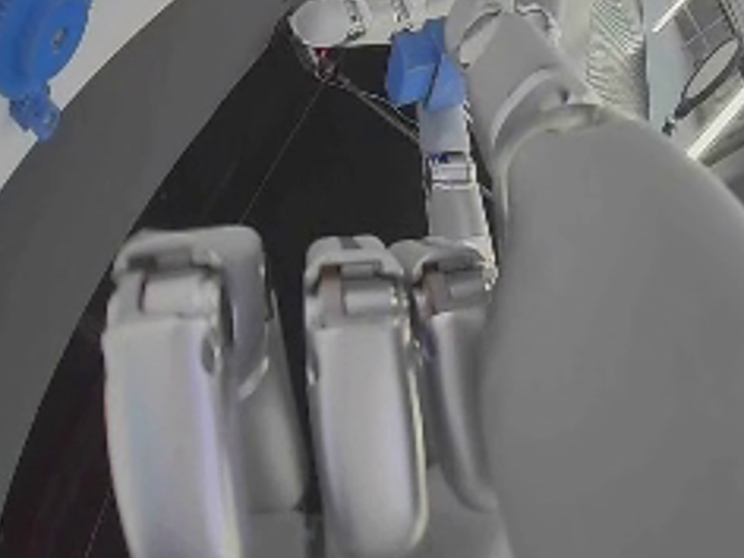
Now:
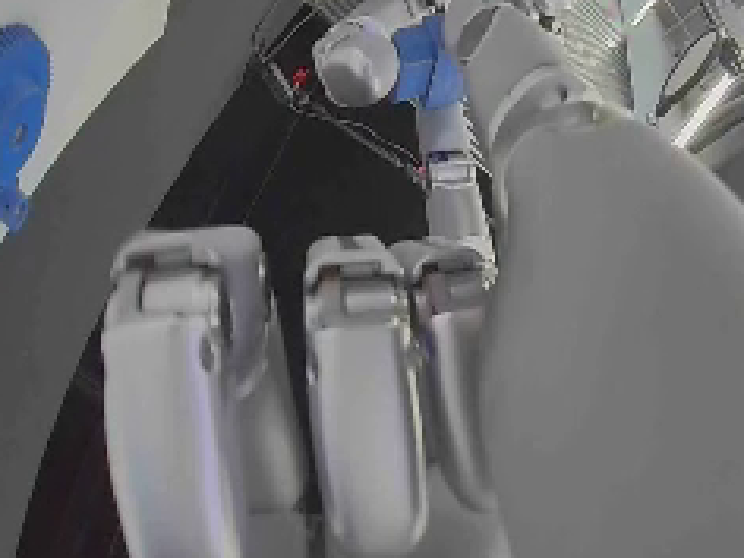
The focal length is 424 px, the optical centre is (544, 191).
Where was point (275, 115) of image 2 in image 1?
[299, 82]
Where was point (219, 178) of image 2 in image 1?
[238, 141]
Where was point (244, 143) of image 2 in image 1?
[265, 109]
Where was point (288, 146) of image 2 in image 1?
[308, 117]
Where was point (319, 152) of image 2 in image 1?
[339, 126]
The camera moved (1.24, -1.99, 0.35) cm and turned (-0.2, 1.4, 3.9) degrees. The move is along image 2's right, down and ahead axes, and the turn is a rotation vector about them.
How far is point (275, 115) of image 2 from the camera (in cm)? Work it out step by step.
Match in image 1: (299, 82)
Lens distortion: too large to triangulate
Depth by eye ~ 81.8 cm
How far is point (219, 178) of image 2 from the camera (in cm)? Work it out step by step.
Match in image 1: (238, 141)
Lens distortion: too large to triangulate
Depth by eye ~ 70.7 cm
